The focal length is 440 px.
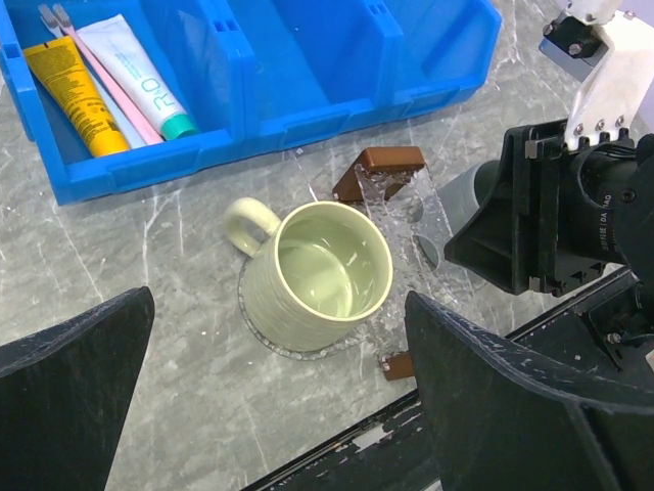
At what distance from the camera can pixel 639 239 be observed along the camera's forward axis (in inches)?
6.33

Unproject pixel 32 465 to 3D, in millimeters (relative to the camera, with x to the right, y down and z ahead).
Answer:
(-55, 41, 78)

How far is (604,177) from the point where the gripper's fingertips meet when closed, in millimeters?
191

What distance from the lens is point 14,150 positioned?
346mm

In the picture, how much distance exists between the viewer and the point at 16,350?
0.282 ft

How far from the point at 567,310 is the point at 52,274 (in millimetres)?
512

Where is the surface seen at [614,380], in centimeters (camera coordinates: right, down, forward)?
(30.5, 14.3, 48.8)

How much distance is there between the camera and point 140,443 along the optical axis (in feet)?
0.995

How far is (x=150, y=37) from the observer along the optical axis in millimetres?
438

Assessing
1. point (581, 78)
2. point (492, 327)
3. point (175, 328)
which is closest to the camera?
point (581, 78)

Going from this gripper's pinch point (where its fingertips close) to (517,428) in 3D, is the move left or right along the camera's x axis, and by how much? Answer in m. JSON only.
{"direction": "right", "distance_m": 0.049}

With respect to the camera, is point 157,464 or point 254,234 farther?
point 254,234

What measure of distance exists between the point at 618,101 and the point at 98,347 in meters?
0.274

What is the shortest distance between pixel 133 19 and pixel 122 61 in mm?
80

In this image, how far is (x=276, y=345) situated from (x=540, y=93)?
53.7 cm

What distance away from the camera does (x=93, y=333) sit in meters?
0.101

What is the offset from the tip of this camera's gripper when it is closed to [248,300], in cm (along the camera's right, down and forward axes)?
(-4.6, 2.6, 20.3)

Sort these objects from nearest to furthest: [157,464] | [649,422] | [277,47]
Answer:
[649,422]
[157,464]
[277,47]

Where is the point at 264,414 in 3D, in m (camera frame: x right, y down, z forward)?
(-0.050, 0.133, 0.343)

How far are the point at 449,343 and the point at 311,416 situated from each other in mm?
277

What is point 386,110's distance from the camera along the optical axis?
1.500ft

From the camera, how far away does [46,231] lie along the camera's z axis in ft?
1.089

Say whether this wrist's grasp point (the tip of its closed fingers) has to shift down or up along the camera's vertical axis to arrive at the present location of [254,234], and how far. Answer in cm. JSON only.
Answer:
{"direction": "up", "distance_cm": 2.8}

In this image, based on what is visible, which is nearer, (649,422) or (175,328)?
(649,422)

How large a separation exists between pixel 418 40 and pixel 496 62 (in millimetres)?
151

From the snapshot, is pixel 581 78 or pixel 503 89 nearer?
pixel 581 78

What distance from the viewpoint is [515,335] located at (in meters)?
0.466
